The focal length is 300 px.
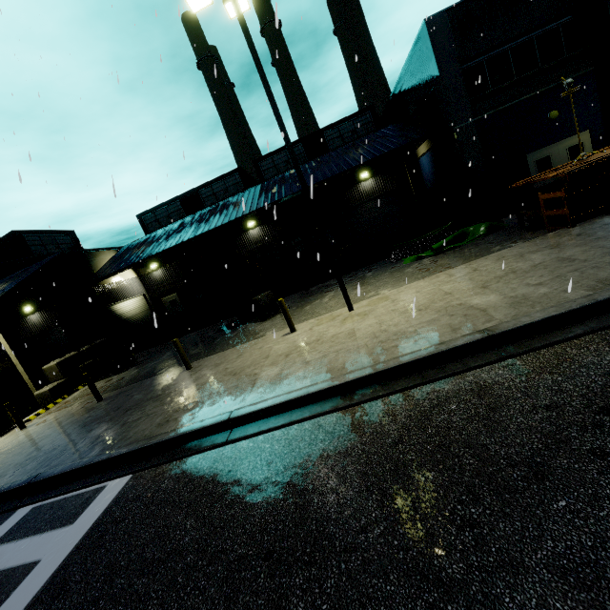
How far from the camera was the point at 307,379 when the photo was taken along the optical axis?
6305mm

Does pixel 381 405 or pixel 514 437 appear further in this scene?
pixel 381 405

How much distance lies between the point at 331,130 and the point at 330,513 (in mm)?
27723

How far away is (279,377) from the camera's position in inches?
274

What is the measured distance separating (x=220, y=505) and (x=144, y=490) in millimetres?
1984

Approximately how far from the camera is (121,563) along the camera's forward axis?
12.8 feet

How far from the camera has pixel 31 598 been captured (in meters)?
3.95

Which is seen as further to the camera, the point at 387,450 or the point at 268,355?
the point at 268,355

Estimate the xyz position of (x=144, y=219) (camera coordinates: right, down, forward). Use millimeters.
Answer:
(-14949, -7941, 28391)

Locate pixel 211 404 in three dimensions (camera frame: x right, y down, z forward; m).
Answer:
(-2.17, 2.30, 7.04)

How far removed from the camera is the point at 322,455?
4.38m

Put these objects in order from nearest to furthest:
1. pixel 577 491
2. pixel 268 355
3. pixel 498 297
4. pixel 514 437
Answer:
pixel 577 491
pixel 514 437
pixel 498 297
pixel 268 355

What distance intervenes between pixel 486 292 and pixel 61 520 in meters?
9.57

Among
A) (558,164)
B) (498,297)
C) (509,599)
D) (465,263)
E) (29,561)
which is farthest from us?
(558,164)

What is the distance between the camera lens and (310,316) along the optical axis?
11961mm

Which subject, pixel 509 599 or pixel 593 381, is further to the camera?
pixel 593 381

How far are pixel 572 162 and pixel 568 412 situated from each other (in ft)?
35.7

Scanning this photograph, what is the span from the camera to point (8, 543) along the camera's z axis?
5344mm

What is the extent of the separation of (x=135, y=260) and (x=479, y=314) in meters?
20.5

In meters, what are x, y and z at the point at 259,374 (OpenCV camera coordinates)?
(-1.14, 1.74, 7.70)

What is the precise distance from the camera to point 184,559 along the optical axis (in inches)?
142

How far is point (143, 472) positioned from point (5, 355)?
83.4ft

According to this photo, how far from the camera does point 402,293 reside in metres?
9.60
